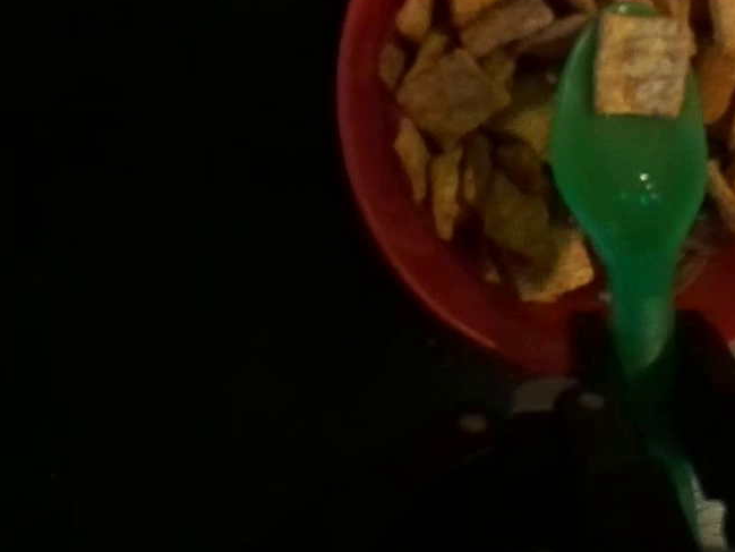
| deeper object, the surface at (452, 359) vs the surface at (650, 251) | surface at (452, 359) |
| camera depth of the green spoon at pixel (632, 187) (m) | 0.151 |
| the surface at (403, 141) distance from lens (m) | 0.184 |
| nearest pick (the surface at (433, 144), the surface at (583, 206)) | surface at (583, 206) |
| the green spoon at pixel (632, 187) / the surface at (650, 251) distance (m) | 0.012 |
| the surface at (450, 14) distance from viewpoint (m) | 0.180 |
